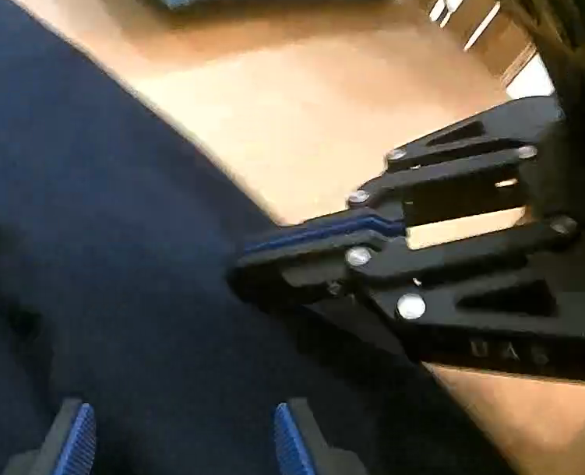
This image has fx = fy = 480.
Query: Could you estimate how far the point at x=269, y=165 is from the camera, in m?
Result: Roughly 0.204m.
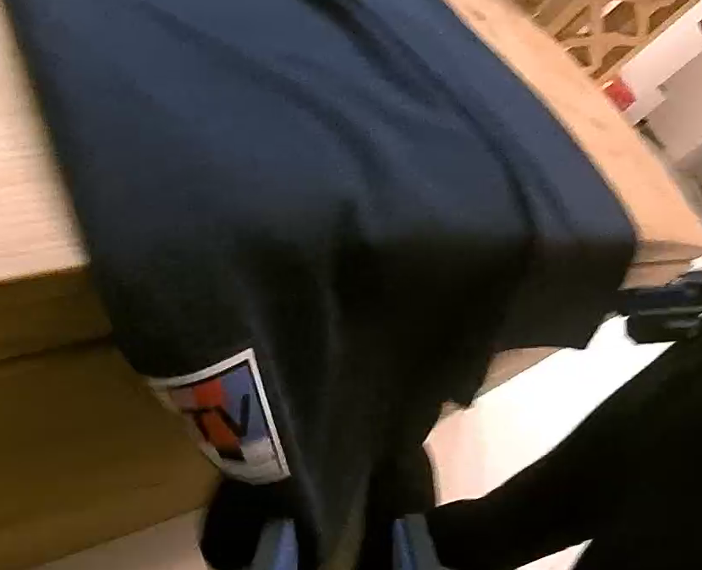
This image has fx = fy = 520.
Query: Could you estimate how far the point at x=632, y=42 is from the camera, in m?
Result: Roughly 0.733m.
